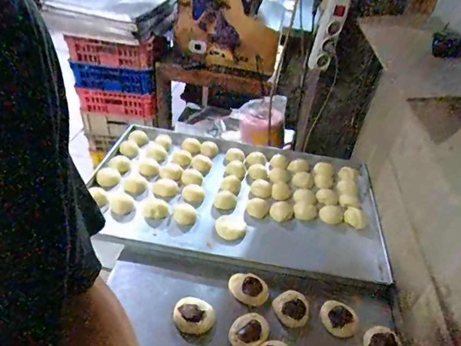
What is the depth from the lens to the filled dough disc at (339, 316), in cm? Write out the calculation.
Edges: (320, 319), (358, 319)
True size across the line of sight: about 7.1 cm
Apparent size = 358 - 320 = 38 px
Focal length: about 360 px
Distance from the camera = focal length * true size / apparent size = 360 * 7.1 / 38 = 67.3 cm
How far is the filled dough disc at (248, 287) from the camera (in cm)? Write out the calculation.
Edges: (228, 289), (268, 289)
True size across the line of sight: about 7.8 cm
Apparent size = 268 - 228 = 40 px
Distance from the camera = focal length * true size / apparent size = 360 * 7.8 / 40 = 70.2 cm
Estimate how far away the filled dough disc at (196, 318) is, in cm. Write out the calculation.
Edges: (172, 315), (215, 315)
True size across the line of sight: about 7.7 cm
Apparent size = 215 - 172 = 43 px
Distance from the camera = focal length * true size / apparent size = 360 * 7.7 / 43 = 64.5 cm
